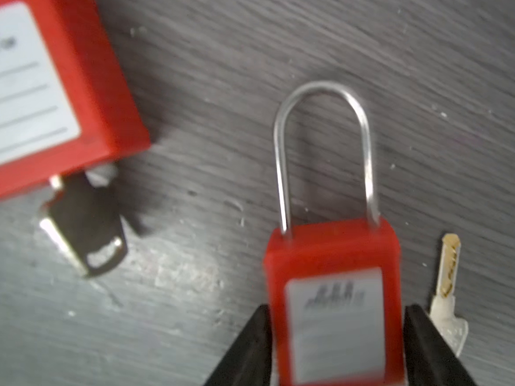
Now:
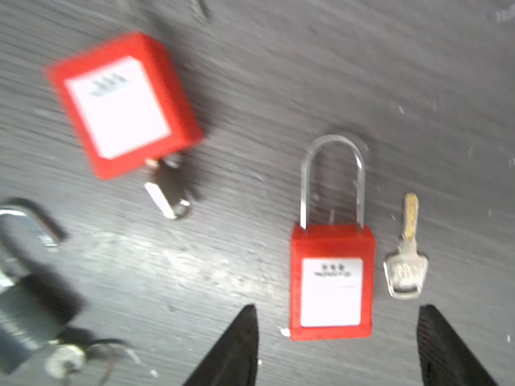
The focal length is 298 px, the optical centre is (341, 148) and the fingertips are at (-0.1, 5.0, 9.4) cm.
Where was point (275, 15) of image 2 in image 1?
out of view
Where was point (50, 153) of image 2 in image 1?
out of view
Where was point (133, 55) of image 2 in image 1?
out of view
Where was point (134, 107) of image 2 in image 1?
[21, 88]
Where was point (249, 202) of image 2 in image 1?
[219, 240]
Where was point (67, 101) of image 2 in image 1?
out of view
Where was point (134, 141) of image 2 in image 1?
[18, 147]
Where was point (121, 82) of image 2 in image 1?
out of view
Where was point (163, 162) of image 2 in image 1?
[81, 177]
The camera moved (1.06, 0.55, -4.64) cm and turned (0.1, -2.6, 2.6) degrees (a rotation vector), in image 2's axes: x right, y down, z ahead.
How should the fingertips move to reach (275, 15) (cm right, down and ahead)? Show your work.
In image 1: out of view, so can't triangulate
Depth by eye ≈ 14.1 cm
Right of the camera ≈ -3.1 cm
Down from the camera ≈ -5.9 cm
Offset = (right, down, depth) − fingertips = (-3.1, -5.9, 14.1) − (-0.1, 5.0, 9.4) = (-3.0, -10.9, 4.7) cm
Between the fingers? no
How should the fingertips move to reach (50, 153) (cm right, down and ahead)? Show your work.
In image 1: out of view, so can't triangulate
Depth by eye ≈ 13.5 cm
Right of the camera = (x − centre x) × depth ÷ focal length = (50 − 341) × 13.5 ÷ 298 = -13.2 cm
Down from the camera = (y − centre y) × depth ÷ focal length = (153 − 148) × 13.5 ÷ 298 = 0.2 cm
Offset = (right, down, depth) − fingertips = (-13.2, 0.2, 13.5) − (-0.1, 5.0, 9.4) = (-13.1, -4.8, 4.1) cm
Between the fingers? no
